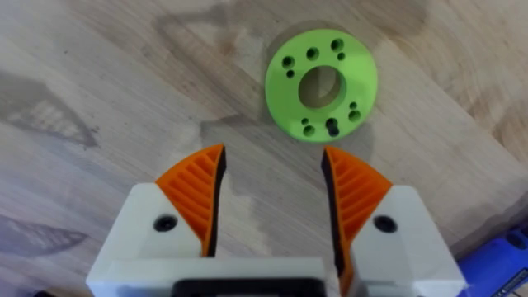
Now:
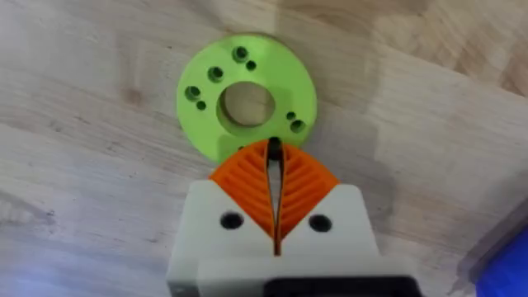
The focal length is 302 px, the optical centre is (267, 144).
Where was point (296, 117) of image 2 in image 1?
[356, 108]
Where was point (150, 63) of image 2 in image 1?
[255, 27]
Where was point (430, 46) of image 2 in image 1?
[457, 89]
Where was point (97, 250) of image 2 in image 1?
[122, 179]
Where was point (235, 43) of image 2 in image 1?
[337, 35]
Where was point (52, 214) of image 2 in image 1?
[95, 131]
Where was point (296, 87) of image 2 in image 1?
[365, 85]
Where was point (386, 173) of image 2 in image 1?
[395, 177]
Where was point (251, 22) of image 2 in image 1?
[345, 26]
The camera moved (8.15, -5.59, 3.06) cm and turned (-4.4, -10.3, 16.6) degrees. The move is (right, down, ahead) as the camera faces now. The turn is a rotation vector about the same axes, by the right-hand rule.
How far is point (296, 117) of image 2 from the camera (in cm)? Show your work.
In image 1: (356, 108)
Lens distortion: small
Corrected for the turn = (356, 108) rotated by (4.4, 10.3, -16.6) degrees = (401, 47)
Disparity in x = 401 − 296 = 105 px
Pixels from centre = 401 − 267 = 134 px
Depth = (focal length × move right − pixels from centre × move ahead) / disparity = (302 × 8.15 − 134 × 3.06) / 105 = (2461.3 − 410.04) / 105 = 2051.26 / 105 = 19.5 cm
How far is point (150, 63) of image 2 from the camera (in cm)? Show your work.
In image 1: (255, 27)
Lens distortion: small
Corrected for the turn = (255, 27) rotated by (4.4, 10.3, -16.6) degrees = (272, 1)
Disparity in x = 272 − 150 = 122 px
Pixels from centre = 272 − 267 = 5 px
Depth = (focal length × move right − pixels from centre × move ahead) / disparity = (302 × 8.15 − 5 × 3.06) / 122 = (2461.3 − 15.3) / 122 = 2446 / 122 = 20.0 cm
